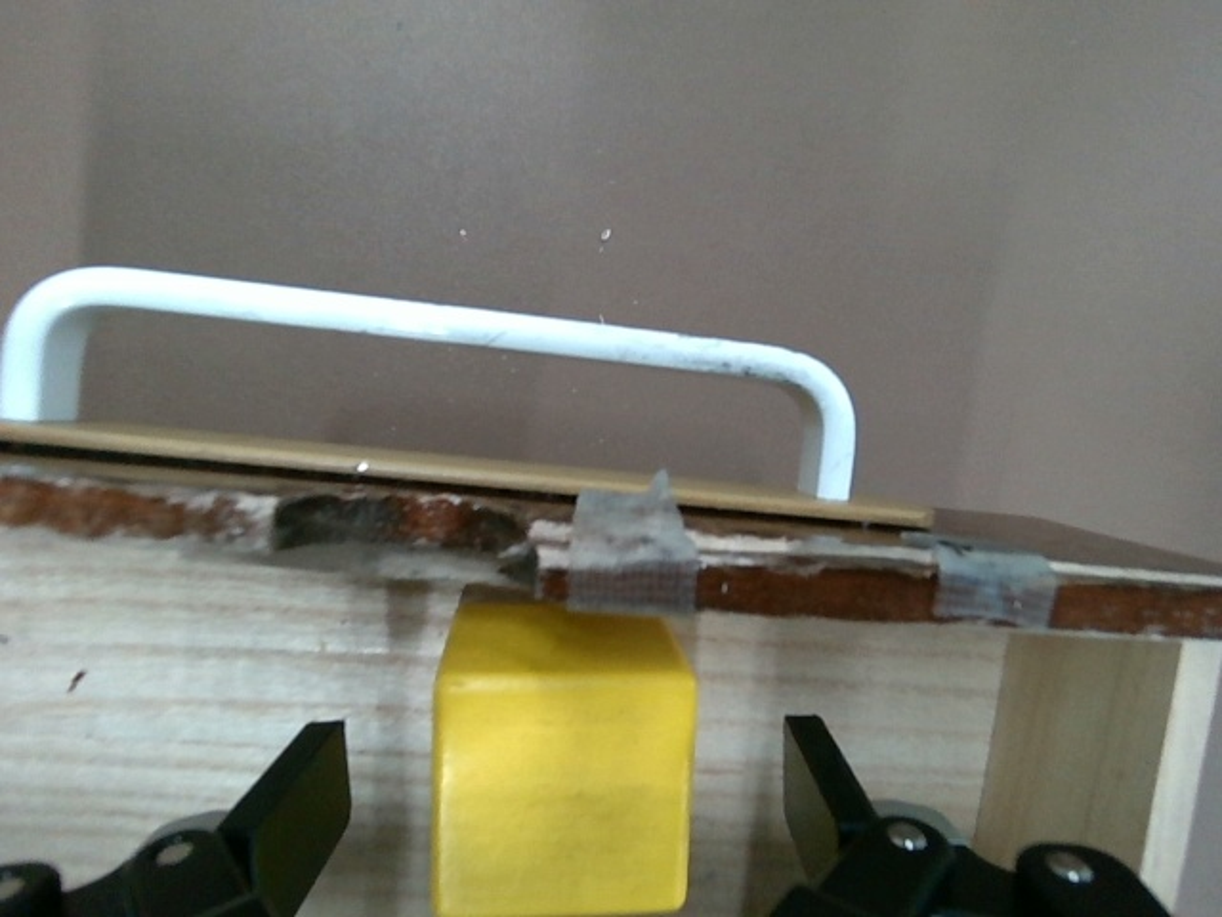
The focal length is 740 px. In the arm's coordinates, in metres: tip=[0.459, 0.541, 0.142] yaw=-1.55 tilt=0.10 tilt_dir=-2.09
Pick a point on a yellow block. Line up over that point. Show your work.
Yellow block: at (562, 711)
Where the gripper would land: (567, 730)
Error right in the picture ≈ -0.002 m
Error up in the picture ≈ 0.018 m
Picture right, in the arm's axes = (cos(yaw), sin(yaw)) = (cos(-1.55), sin(-1.55)) = (0.021, -1.000)
Picture up, in the arm's axes = (-sin(yaw), cos(yaw)) = (1.000, 0.021)
Move = error right × picture right + error up × picture up = -0.002 × (0.021, -1.000) + 0.018 × (1.000, 0.021) = (0.018, 0.002) m
Goal = tip + move = (0.459, 0.541) + (0.018, 0.002) = (0.477, 0.543) m
Distance to move = √(0.018² + 0.002²) = 0.018 m
Already lined up (within 0.02 m)? 0.018 < 0.02, so yes
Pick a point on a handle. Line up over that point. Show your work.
Handle: at (52, 316)
Where the gripper would land: (567, 730)
Error right in the picture ≈ -0.093 m
Error up in the picture ≈ 0.091 m
Picture right, in the arm's axes = (cos(yaw), sin(yaw)) = (cos(-1.55), sin(-1.55)) = (0.021, -1.000)
Picture up, in the arm's axes = (-sin(yaw), cos(yaw)) = (1.000, 0.021)
Move = error right × picture right + error up × picture up = -0.093 × (0.021, -1.000) + 0.091 × (1.000, 0.021) = (0.089, 0.095) m
Goal = tip + move = (0.459, 0.541) + (0.089, 0.095) = (0.548, 0.636) m
Distance to move = √(0.089² + 0.095²) = 0.130 m
Already lined up (within 0.02 m)? 0.130 ≥ 0.02, so no
